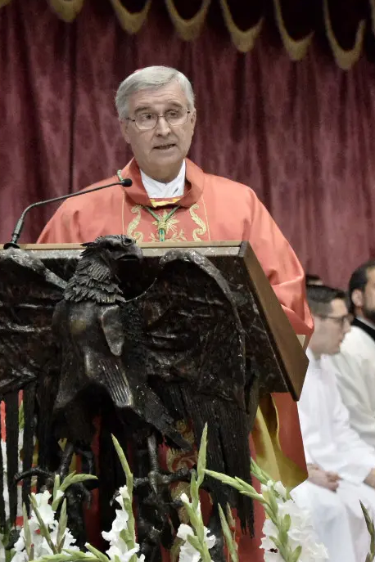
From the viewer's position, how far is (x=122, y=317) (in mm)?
6098

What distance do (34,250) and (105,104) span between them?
44.1 ft

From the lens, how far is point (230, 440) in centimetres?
603

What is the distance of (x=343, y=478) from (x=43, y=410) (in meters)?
9.12

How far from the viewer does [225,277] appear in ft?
19.8

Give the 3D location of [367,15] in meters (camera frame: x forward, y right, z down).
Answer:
(22.63, 1.30, -1.92)

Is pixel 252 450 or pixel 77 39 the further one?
pixel 77 39

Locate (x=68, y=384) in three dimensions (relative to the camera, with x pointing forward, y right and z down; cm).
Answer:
(606, -23, 20)

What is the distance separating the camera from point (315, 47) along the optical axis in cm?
2249

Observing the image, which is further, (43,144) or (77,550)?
(43,144)

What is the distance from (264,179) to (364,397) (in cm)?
531

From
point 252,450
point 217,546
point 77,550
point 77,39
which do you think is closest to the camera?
point 77,550

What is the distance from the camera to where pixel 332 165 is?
2276cm

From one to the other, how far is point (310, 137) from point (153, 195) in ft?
49.2

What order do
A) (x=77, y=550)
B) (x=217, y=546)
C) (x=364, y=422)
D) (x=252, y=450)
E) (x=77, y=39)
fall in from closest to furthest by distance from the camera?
(x=77, y=550) → (x=217, y=546) → (x=252, y=450) → (x=364, y=422) → (x=77, y=39)

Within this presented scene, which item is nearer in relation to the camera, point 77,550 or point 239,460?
point 77,550

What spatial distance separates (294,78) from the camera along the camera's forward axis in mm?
22208

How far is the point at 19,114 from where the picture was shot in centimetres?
1904

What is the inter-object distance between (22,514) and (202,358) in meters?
0.47

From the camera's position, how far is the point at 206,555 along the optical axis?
5082 mm

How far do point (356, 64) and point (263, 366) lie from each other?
16942 millimetres

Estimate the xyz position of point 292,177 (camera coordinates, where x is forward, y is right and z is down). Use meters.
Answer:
(22.23, 0.75, -0.74)

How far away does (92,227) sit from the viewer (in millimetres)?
7616
